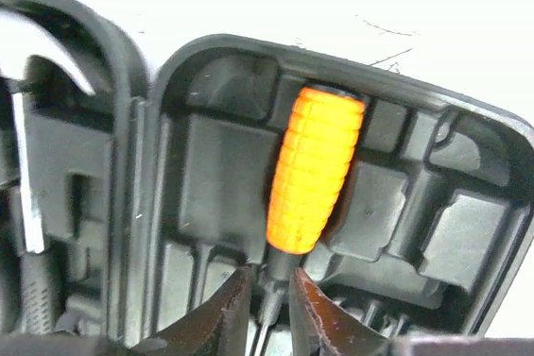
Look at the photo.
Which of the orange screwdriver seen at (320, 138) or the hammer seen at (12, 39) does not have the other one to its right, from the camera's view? The orange screwdriver
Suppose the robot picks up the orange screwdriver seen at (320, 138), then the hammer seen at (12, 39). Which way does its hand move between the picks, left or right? Left
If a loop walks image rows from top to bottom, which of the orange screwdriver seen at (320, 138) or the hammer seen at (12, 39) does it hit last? The orange screwdriver
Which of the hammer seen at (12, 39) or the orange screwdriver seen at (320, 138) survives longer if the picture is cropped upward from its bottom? The hammer
